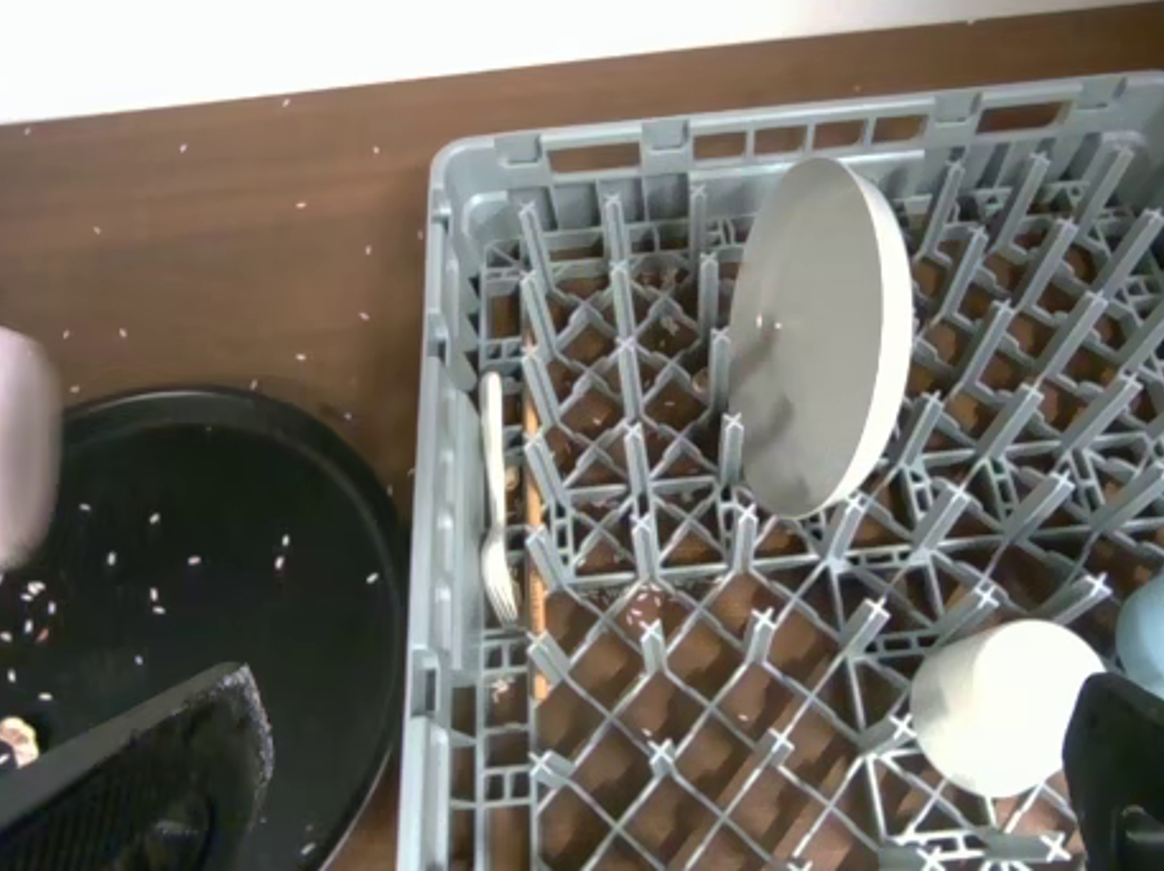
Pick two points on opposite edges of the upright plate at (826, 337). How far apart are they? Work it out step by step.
Physical span ~ 17.4 cm
Edge pixels: (821, 159), (821, 510)
Apparent span = 510 - 159 = 351 px
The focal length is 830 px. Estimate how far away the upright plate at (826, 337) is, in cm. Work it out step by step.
Depth = focal length * physical span / apparent span = 830 * 17.4 / 351 = 41.1 cm
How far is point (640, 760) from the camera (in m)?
0.44
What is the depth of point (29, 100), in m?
0.70
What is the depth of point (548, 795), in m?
0.43
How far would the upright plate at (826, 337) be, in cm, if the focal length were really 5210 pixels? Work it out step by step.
Depth = focal length * physical span / apparent span = 5210 * 17.4 / 351 = 258.3 cm
